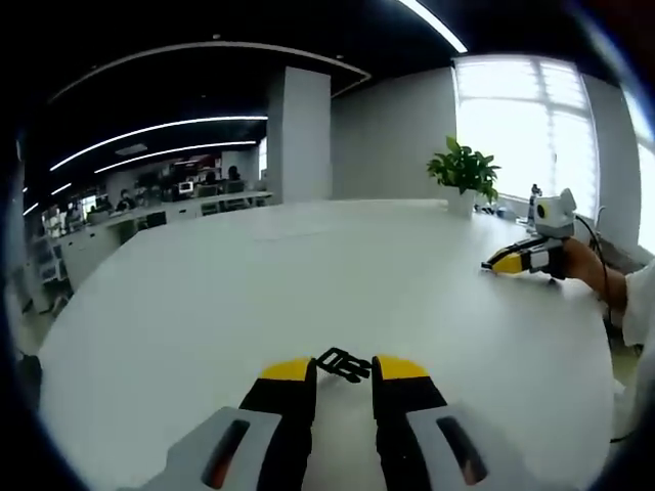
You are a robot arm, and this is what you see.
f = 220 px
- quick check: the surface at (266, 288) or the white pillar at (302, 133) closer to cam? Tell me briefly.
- It's the surface at (266, 288).
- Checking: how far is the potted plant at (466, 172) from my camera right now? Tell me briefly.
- Estimated at 78.7 centimeters.
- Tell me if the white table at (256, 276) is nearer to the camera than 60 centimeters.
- Yes
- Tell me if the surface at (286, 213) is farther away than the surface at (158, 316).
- Yes
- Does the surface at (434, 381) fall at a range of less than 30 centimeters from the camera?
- Yes
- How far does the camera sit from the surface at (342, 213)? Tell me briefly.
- It's about 77.4 centimeters away.
